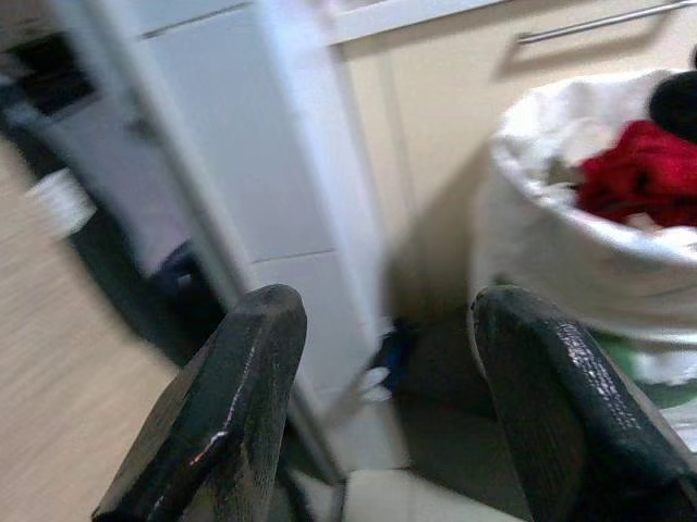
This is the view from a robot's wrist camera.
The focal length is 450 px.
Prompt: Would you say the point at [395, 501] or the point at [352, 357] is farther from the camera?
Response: point at [395, 501]

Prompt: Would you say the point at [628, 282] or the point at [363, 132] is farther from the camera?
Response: point at [363, 132]

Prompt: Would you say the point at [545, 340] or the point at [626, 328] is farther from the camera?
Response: point at [626, 328]

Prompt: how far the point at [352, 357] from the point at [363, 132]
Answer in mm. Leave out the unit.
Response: 326

